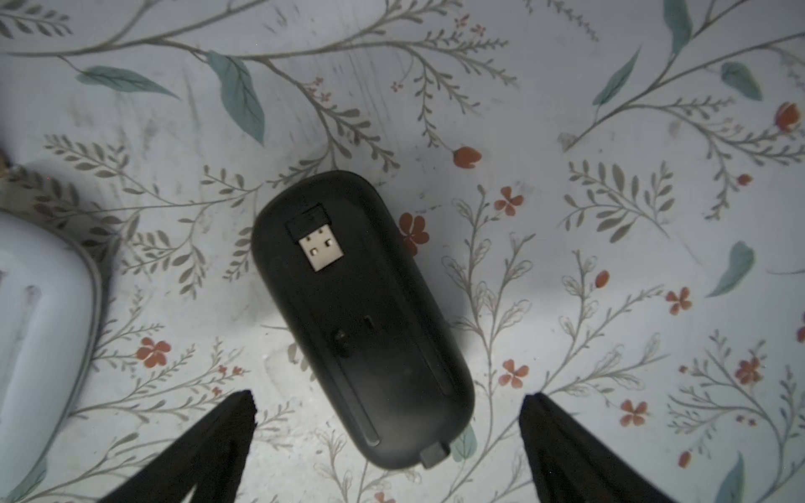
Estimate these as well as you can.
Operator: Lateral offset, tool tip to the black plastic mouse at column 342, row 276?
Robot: Left by 19 mm
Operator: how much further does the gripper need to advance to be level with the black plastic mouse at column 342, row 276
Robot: 28 mm
